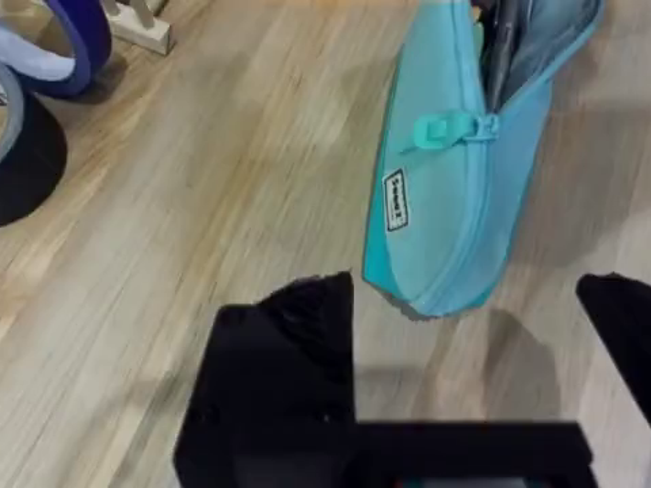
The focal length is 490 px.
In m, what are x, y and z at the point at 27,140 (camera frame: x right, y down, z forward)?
(-0.163, -0.057, 0.282)

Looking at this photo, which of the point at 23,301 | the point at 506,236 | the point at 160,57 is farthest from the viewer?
the point at 160,57

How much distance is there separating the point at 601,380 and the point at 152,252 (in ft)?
0.919

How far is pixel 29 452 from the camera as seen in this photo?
0.889 ft

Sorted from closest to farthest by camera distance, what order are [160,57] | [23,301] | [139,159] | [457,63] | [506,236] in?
[457,63] < [506,236] < [23,301] < [139,159] < [160,57]

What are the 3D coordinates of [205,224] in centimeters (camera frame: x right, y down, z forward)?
(-7.4, -1.2, 31.0)

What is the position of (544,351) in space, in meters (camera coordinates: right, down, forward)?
(0.132, 0.065, 0.290)

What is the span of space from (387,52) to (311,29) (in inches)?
2.22

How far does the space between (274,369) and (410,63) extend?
0.201 metres

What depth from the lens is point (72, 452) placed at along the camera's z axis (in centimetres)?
27.1

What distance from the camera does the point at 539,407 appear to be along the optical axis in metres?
0.280

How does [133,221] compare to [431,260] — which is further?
[133,221]

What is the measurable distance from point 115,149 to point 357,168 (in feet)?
0.506

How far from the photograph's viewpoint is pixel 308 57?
13.66 inches

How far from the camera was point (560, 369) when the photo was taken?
287mm

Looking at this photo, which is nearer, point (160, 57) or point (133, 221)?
point (133, 221)

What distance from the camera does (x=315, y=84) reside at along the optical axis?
34.1 cm

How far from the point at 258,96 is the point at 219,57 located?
0.134ft

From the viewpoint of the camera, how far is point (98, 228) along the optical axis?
0.308m

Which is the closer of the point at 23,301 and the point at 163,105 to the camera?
the point at 23,301

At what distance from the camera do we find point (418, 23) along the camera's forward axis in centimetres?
27.6

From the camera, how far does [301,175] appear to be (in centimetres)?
32.1

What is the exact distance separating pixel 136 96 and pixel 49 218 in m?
0.096
